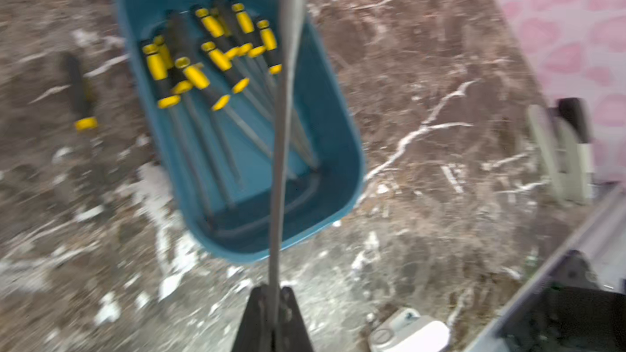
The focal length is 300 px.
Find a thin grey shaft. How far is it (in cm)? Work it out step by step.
Location: (188, 101)
Endpoints: (186, 95), (230, 210)
Apparent span = √((230 − 186)² + (210 − 95)²) = 123 px
True span ≈ 11.0 cm
Distance from the camera = focal length × true span / apparent span = 300 × 11.0 / 123 = 26.8 cm
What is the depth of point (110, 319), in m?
0.226
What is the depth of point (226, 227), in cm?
26.9
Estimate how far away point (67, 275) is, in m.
0.224
